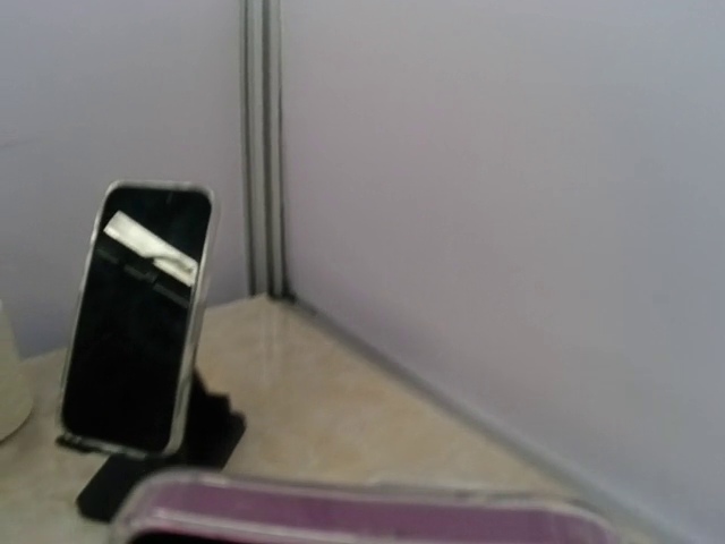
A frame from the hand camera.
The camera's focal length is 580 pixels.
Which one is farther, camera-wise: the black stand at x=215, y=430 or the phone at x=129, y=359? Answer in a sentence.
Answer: Between the phone at x=129, y=359 and the black stand at x=215, y=430, the one that lies farther from the camera is the black stand.
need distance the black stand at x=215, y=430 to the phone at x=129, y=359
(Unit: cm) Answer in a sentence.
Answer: The straight-line distance between the black stand at x=215, y=430 and the phone at x=129, y=359 is 9.9 centimeters.
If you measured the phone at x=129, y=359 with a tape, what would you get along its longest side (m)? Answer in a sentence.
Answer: The longest visible dimension of the phone at x=129, y=359 is 0.150 meters.
